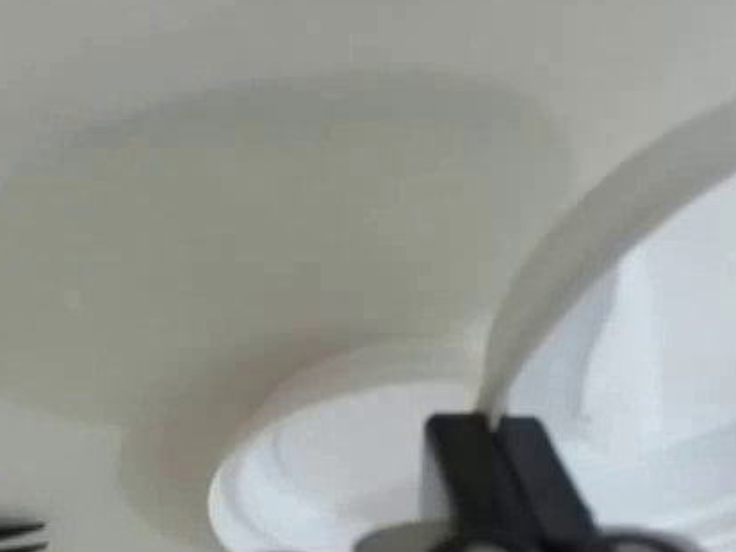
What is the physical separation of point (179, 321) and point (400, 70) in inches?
2.98

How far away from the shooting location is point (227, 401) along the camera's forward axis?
0.936 ft

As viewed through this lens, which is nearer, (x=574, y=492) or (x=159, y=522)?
(x=574, y=492)

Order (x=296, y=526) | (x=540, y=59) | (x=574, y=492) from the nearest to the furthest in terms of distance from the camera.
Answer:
(x=574, y=492), (x=540, y=59), (x=296, y=526)

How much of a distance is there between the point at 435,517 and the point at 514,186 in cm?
10.3

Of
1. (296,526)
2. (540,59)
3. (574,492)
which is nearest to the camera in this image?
(574,492)

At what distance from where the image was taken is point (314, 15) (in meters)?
0.21

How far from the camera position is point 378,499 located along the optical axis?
313 mm

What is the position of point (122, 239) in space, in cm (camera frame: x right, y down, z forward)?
(-4.7, -0.7, 24.4)

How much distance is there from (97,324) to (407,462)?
82 millimetres

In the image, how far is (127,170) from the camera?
23.1cm

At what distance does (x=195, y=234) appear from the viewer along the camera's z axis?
9.65 inches

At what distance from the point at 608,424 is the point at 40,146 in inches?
4.19

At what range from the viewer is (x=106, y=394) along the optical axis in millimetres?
280

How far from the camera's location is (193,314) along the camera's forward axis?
26.2 cm

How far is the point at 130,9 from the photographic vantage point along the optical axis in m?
0.21

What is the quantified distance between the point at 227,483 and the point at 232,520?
17mm

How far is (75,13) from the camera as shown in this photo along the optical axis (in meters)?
0.20

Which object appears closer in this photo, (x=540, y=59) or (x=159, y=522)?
(x=540, y=59)

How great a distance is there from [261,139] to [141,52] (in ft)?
0.09

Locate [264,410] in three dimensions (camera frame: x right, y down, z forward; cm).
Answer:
(-2.2, 2.8, 27.3)

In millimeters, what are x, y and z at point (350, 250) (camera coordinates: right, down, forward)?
(-4, -5, 250)
